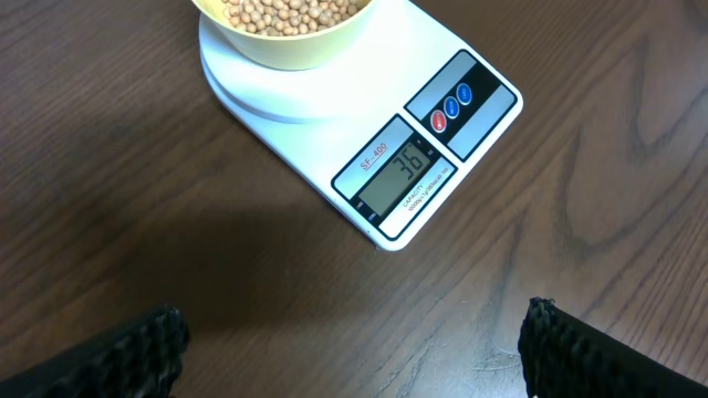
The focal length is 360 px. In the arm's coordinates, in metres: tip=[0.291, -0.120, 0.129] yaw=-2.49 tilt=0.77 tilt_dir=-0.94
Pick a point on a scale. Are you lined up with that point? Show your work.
Scale: pixel (382, 122)
Spot straight below the gripper: (349, 320)
Error right in the picture: about 0.020 m
Error up in the picture: about 0.125 m
Picture right, in the arm's axes = (cos(yaw), sin(yaw)) = (cos(-2.49), sin(-2.49)) = (-0.795, -0.606)
Picture up, in the arm's axes = (-sin(yaw), cos(yaw)) = (0.606, -0.795)
Move = error right * picture right + error up * picture up = 0.020 * (-0.795, -0.606) + 0.125 * (0.606, -0.795) = (0.060, -0.111) m
Target = tip + move = (0.291, -0.120) + (0.060, -0.111) = (0.351, -0.231) m
Length of the move = sqrt(0.060^2 + (-0.111)^2) = 0.126 m
Lined up (within 0.02 m)? 0.126 >= 0.02, so no
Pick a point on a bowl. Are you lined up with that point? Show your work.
Bowl: pixel (289, 53)
Spot straight below the gripper: (349, 320)
Error right in the picture: about -0.038 m
Error up in the picture: about 0.148 m
Picture right, in the arm's axes = (cos(yaw), sin(yaw)) = (cos(-2.49), sin(-2.49)) = (-0.795, -0.606)
Picture up, in the arm's axes = (-sin(yaw), cos(yaw)) = (0.606, -0.795)
Move = error right * picture right + error up * picture up = -0.038 * (-0.795, -0.606) + 0.148 * (0.606, -0.795) = (0.120, -0.095) m
Target = tip + move = (0.291, -0.120) + (0.120, -0.095) = (0.411, -0.215) m
Length of the move = sqrt(0.120^2 + (-0.095)^2) = 0.153 m
Lined up (within 0.02 m)? 0.153 >= 0.02, so no
